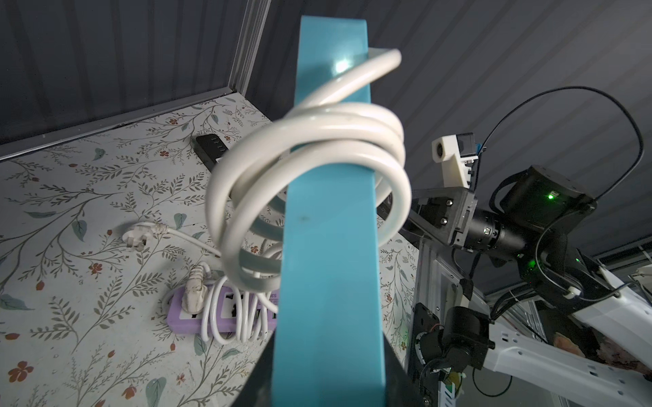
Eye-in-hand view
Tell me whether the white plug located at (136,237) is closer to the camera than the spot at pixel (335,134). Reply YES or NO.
NO.
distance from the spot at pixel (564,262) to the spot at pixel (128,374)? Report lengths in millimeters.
539 millimeters.
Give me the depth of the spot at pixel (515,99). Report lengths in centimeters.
46.5 centimeters.
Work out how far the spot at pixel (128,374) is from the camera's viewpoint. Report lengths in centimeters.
26.7 centimeters.
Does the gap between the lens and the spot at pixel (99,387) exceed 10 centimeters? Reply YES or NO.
YES.
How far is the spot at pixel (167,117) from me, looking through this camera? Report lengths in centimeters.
49.2 centimeters.
